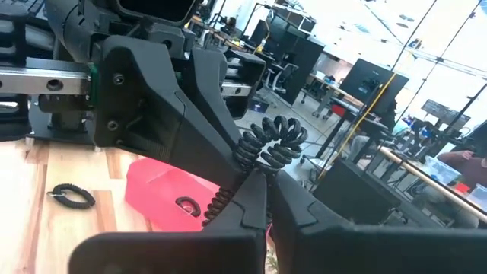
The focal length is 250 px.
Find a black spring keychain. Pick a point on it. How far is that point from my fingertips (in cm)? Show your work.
Where the fingertips would meet: pixel (265, 181), depth ~ 10.9 cm
Black spring keychain: pixel (58, 193), depth ~ 36.8 cm
Ahead = object depth - fingertip depth = 36.8 - 10.9 = 25.9 cm
Right of the fingertips ~ -28.6 cm
Down from the fingertips ~ 6.4 cm
Total distance = sqrt(ahead**2 + right**2 + down**2) = sqrt(25.9**2 + (-28.6)**2 + 6.4**2) = 39.1 cm
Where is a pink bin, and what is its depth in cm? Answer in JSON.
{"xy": [179, 189], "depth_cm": 51.5}
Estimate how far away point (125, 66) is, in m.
0.11
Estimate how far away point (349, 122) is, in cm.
322.3
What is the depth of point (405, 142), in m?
2.72
